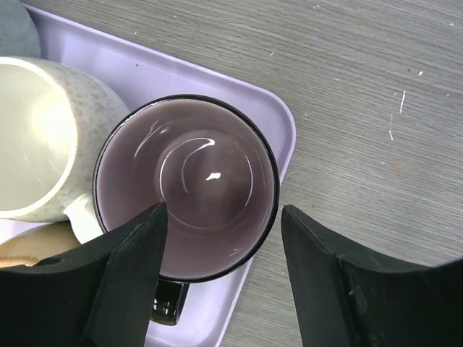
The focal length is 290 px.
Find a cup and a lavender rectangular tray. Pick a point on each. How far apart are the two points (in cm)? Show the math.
Cup: at (53, 126), depth ≈ 18.8 cm
Lavender rectangular tray: at (143, 75), depth ≈ 21.6 cm
Difference in the image plane ≈ 6.8 cm
Depth difference = 21.6 − 18.8 = 2.8 cm
Total distance = √(difference in the image plane² + depth difference²) = √(6.8² + 2.8²) = 7.4 cm
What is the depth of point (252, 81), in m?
0.217
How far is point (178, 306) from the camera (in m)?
0.150
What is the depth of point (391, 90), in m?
0.213
